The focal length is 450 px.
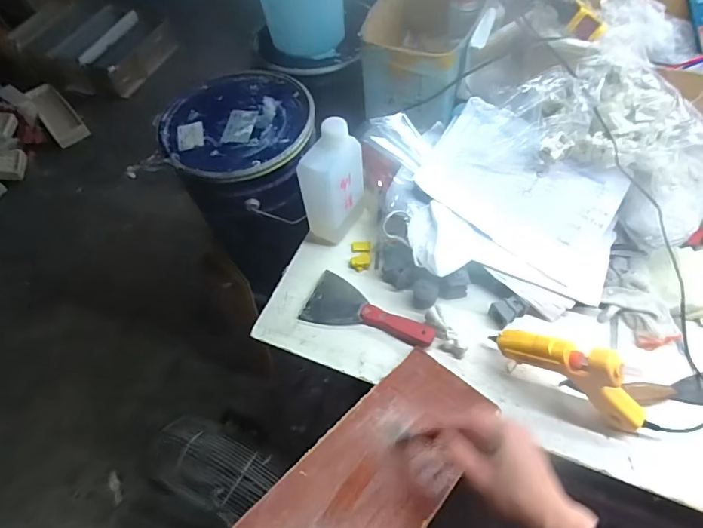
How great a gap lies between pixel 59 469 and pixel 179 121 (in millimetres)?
1174

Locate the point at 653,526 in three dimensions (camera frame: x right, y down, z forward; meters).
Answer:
(0.811, 0.704, 1.202)

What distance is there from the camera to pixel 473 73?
2.843 ft

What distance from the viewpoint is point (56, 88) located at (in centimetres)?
222.1

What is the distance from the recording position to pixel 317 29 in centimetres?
95.0

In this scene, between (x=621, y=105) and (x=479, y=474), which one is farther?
(x=621, y=105)

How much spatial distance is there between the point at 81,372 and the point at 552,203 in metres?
1.602

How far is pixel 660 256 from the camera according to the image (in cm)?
68.1

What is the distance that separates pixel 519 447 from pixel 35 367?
69.36 inches

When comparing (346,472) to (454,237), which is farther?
(454,237)

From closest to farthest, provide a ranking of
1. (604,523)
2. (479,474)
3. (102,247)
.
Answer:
1. (479,474)
2. (604,523)
3. (102,247)

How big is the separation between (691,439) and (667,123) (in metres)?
0.463

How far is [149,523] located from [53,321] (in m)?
0.873

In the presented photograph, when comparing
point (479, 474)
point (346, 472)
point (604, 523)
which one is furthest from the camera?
point (604, 523)

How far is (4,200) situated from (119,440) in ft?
4.374

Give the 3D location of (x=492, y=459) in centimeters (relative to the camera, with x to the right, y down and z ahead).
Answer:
(13.6, 18.8, 43.0)

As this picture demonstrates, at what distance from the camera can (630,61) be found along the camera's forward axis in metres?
0.700

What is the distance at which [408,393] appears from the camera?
0.618m

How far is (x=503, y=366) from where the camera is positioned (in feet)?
2.212

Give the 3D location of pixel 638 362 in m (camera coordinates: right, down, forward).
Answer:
(0.428, 0.147, 0.667)

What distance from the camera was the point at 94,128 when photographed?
2234 mm

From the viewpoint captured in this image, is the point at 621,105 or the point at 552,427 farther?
the point at 621,105

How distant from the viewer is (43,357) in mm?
1624
